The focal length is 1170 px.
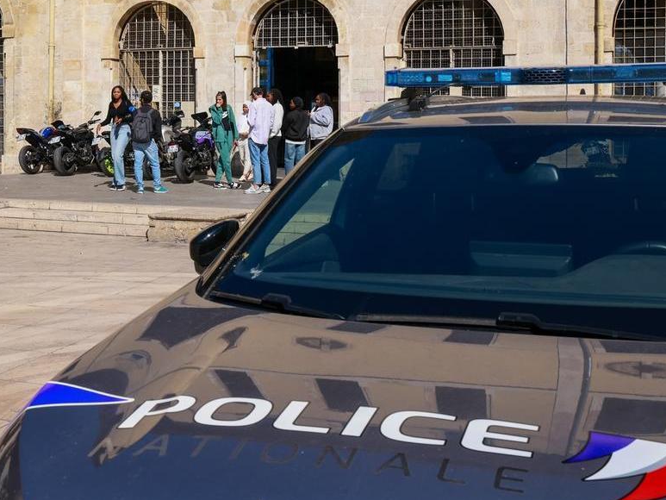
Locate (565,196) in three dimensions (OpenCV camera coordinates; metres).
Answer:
(0.63, -0.14, 3.20)

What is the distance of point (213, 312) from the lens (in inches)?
112

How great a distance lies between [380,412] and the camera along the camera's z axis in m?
2.12

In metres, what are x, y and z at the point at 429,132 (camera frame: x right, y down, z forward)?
(0.28, -0.34, 3.42)

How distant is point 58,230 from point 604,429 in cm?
1335

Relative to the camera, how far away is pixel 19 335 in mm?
7802

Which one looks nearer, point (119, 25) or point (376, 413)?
point (376, 413)

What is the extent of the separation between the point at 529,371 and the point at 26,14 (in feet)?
72.5

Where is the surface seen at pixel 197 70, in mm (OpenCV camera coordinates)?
(-2580, -3431, 22143)

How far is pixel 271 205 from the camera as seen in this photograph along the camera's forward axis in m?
3.38

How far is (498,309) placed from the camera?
277 cm

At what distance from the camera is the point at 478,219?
319 cm

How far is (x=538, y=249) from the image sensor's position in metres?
3.12

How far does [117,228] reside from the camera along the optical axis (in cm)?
1447

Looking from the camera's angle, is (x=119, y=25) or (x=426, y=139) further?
(x=119, y=25)

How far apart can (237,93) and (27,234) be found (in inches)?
323

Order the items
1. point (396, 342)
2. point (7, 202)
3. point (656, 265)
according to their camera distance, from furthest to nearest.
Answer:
point (7, 202), point (656, 265), point (396, 342)

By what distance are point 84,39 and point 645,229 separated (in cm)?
2080

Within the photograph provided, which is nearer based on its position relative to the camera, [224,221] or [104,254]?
[224,221]

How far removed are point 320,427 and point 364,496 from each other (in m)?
0.23

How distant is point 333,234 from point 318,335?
810 mm

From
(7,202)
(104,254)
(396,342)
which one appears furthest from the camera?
(7,202)

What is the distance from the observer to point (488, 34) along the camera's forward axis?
815 inches
